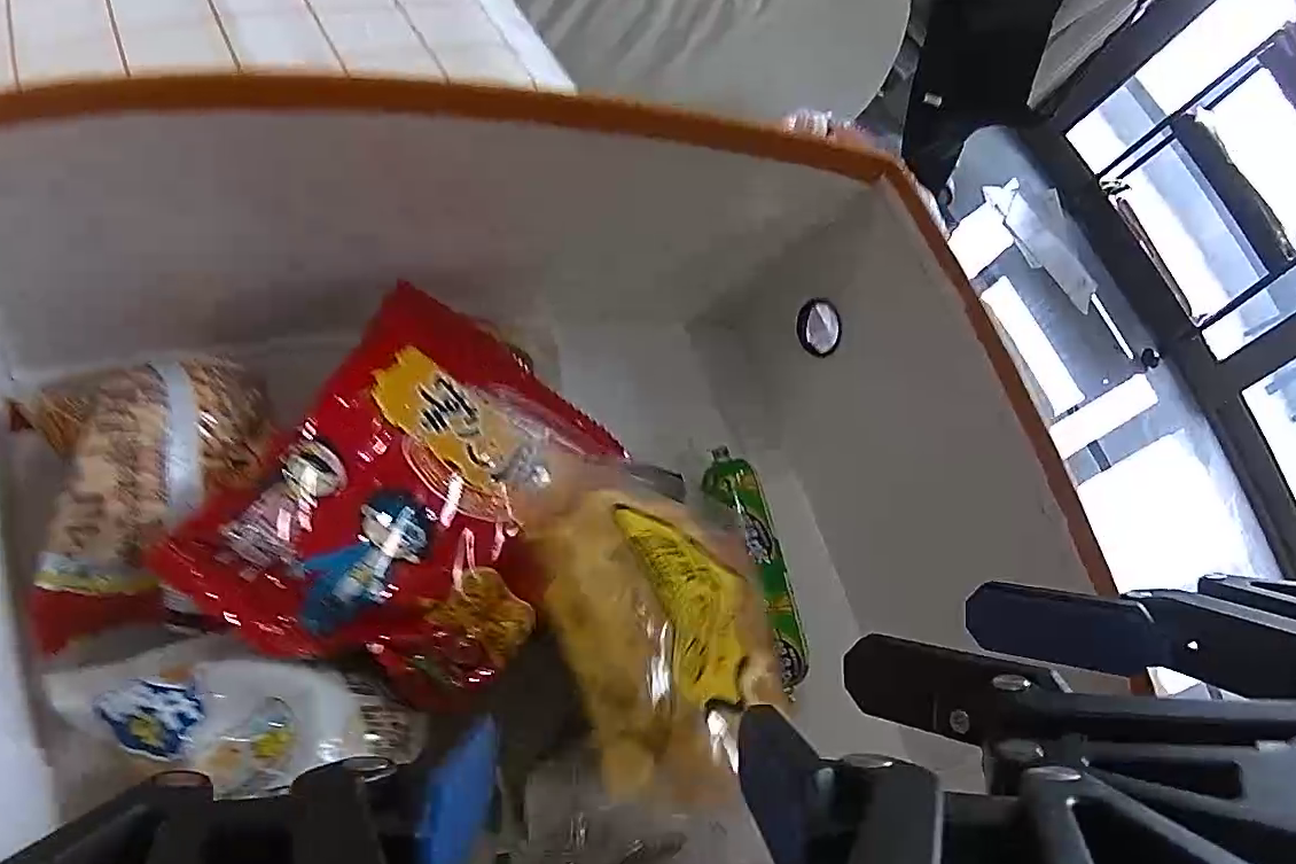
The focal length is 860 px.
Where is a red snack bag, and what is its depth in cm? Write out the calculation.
Position in the image: (377, 536)
Edge pixels: (294, 428), (529, 633)
Apparent size = sqrt((529 - 294)^2 + (633 - 428)^2) = 312 px
Real size ≈ 7.3 cm
Depth = focal length * real size / apparent size = 860 * 7.3 / 312 = 20.1 cm
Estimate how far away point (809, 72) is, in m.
0.821
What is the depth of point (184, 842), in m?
0.077
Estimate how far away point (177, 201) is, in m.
0.170
